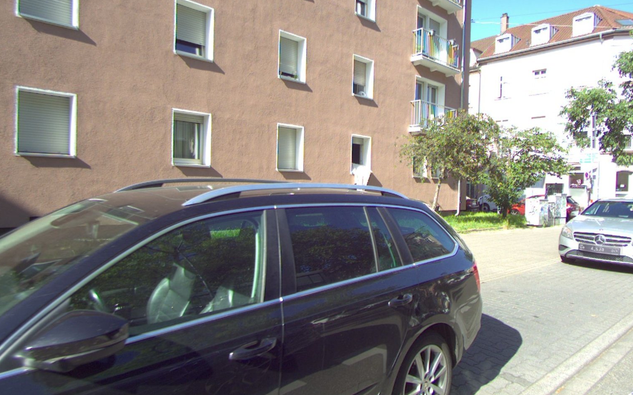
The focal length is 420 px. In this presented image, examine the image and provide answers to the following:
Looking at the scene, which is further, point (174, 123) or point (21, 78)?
point (174, 123)

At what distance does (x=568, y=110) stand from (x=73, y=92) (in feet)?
46.3

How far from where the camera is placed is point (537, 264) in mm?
8416

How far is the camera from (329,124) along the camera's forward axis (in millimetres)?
14115

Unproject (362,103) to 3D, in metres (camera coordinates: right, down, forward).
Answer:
(1.67, -3.31, 15.19)

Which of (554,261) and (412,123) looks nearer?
(554,261)

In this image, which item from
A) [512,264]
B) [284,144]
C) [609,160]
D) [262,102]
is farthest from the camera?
[609,160]

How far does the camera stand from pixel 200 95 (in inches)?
431

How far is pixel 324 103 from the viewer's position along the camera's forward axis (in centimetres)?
1392

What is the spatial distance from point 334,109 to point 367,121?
173 centimetres

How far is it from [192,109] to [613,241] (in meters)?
9.79

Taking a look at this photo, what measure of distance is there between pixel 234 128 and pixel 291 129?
2327 mm

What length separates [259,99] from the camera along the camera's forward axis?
12.2 metres

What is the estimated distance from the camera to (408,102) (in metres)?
17.0

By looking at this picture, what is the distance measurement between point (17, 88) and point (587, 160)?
31.5 metres

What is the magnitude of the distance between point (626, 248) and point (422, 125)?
11.0 meters

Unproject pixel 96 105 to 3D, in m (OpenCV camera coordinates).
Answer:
(-4.98, -2.01, 9.27)

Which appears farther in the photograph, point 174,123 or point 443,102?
point 443,102

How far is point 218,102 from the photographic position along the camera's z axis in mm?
11285

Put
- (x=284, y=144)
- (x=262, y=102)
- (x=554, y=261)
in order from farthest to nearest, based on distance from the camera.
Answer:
(x=284, y=144) → (x=262, y=102) → (x=554, y=261)

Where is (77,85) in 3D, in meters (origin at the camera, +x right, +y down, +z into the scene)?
(-5.27, -2.39, 9.01)

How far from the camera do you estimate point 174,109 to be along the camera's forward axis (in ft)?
34.6

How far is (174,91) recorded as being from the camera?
1047 centimetres
